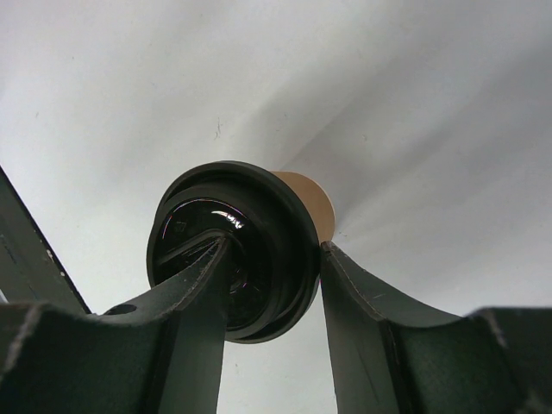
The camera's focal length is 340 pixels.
As seen in the photo, which lies farther from the camera: the spot at (203, 381) or the spot at (408, 48)?
[1] the spot at (203, 381) [2] the spot at (408, 48)
[2]

Give me the range from the camera to the spot at (215, 325).
[1] 72 mm [2] 103 mm
[2]

how far away is the spot at (427, 294) from the camera in this shot
[1] 216 mm [2] 29 mm [3] 110 mm [4] 56 mm
[1]

